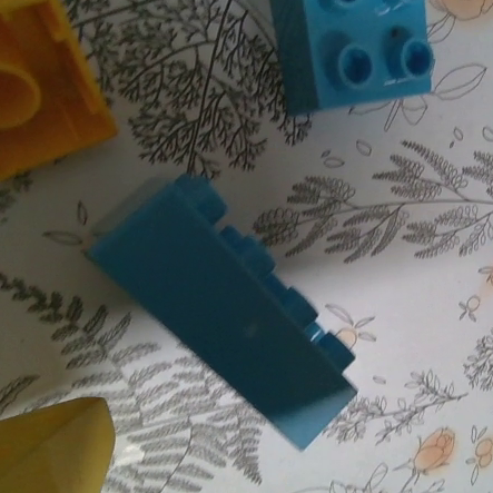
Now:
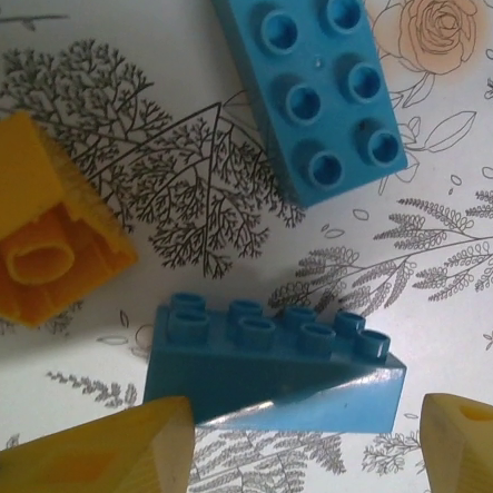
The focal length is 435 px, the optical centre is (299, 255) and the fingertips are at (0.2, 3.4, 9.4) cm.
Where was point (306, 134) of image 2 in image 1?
[338, 23]
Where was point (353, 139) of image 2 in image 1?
[383, 45]
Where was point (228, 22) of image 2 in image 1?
out of view
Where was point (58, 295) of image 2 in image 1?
[4, 158]
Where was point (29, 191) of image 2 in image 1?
out of view
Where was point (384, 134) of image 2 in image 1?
[418, 43]
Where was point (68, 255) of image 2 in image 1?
[33, 97]
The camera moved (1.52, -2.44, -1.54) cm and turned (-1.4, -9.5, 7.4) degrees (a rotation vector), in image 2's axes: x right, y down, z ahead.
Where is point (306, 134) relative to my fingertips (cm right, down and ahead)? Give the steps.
Match in image 1: (338, 23)
Lens distortion: small
Corrected for the turn = (338, 23) rotated by (1.4, 9.5, -7.4) degrees = (381, -4)
Parallax in y = -4 - 134 = -138 px
Pixels from centre = -4 - 255 = -259 px
Depth = (focal length * move down - pixels from centre * move ahead) / parallax = (435 * (-2.44) - (-259) * (-1.54)) / (-138) = (-1061.4 - 398.86) / (-138) = -1460.26 / (-138) = 10.6 cm
Right of the camera = (x - centre x) * depth / focal length = (306 - 299) * 10.6 / 435 = 0.2 cm
Down from the camera = (y - centre y) * depth / focal length = (134 - 255) * 10.6 / 435 = -2.9 cm
From the fingertips = (right, down, depth) - fingertips = (0.2, -2.9, 10.6) - (0.2, 3.4, 9.4) = (0.0, -6.3, 1.2) cm
Is that point where the fingertips would close? no
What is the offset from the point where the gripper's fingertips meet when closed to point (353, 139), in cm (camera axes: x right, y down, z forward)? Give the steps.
Match in image 1: (383, 45)
Lens distortion: small
Corrected for the turn = (383, 45) rotated by (1.4, 9.5, -7.4) degrees = (432, 8)
Parallax in y = 8 - 139 = -131 px
Pixels from centre = 8 - 255 = -247 px
Depth = (focal length * move down - pixels from centre * move ahead) / parallax = (435 * (-2.44) - (-247) * (-1.54)) / (-131) = (-1061.4 - 380.38) / (-131) = -1441.78 / (-131) = 11.0 cm
Right of the camera = (x - centre x) * depth / focal length = (353 - 299) * 11.0 / 435 = 1.4 cm
Down from the camera = (y - centre y) * depth / focal length = (139 - 255) * 11.0 / 435 = -2.9 cm
From the fingertips = (right, down, depth) - fingertips = (1.4, -2.9, 11.0) - (0.2, 3.4, 9.4) = (1.2, -6.3, 1.6) cm
Is that point where the fingertips would close? no
